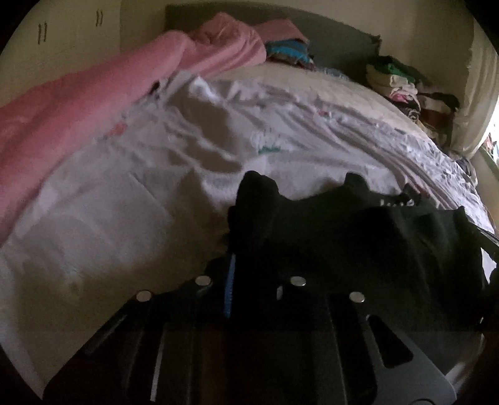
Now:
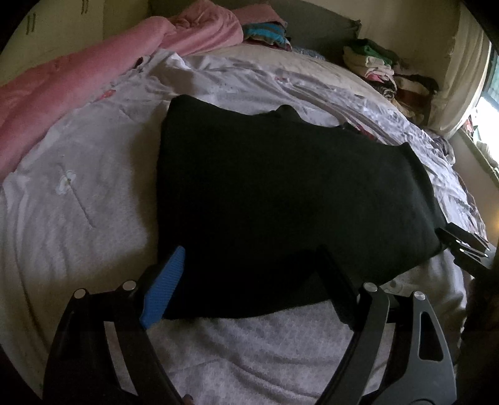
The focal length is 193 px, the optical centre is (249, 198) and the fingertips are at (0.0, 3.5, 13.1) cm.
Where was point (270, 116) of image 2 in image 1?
[349, 203]
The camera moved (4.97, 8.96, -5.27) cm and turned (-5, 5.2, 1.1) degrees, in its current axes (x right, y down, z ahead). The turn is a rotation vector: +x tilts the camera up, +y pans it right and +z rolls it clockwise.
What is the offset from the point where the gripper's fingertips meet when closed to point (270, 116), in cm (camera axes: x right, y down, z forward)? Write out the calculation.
Same point in image 1: (349, 203)
Lens distortion: too large to triangulate
Estimated depth ≈ 23.2 cm
Right of the camera ≈ 2.7 cm
Down from the camera ≈ -10.5 cm
Offset = (right, down, depth) − fingertips = (2.7, -10.5, 23.2) − (0.0, 3.5, 13.1) = (2.7, -14.0, 10.1) cm
Between the fingers? no
